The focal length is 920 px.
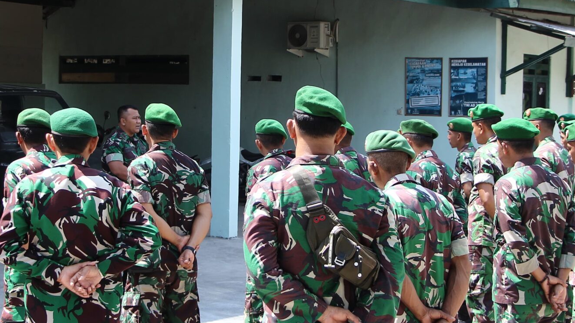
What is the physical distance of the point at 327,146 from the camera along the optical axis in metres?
3.70

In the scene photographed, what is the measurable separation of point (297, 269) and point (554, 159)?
12.9ft

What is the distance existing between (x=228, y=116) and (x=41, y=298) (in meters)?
8.20

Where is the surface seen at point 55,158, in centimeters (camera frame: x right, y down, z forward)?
(-137, -2, 540)

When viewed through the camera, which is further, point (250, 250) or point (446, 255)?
point (446, 255)

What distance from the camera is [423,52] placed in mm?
15978

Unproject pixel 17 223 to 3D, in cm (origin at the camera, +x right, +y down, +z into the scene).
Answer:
(-116, 27, 391)

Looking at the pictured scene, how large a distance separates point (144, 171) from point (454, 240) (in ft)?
6.62

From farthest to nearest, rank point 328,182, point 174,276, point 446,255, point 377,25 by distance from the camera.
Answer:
point 377,25
point 174,276
point 446,255
point 328,182

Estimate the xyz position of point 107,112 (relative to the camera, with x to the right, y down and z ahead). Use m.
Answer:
(-3.66, -1.00, 18.55)

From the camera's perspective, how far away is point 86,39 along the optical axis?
62.7 ft

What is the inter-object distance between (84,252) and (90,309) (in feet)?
0.80

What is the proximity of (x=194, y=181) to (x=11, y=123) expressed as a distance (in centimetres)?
635

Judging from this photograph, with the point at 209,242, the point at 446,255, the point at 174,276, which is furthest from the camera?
the point at 209,242

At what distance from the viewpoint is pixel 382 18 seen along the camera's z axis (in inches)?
645

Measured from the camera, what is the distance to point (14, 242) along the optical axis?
3.97 meters

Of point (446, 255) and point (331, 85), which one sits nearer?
point (446, 255)

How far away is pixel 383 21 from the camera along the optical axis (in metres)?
16.4

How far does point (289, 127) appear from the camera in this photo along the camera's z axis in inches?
156

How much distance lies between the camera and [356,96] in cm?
1671

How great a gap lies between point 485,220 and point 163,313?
2330mm

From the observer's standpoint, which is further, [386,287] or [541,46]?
[541,46]

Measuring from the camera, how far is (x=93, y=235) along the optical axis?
390 centimetres
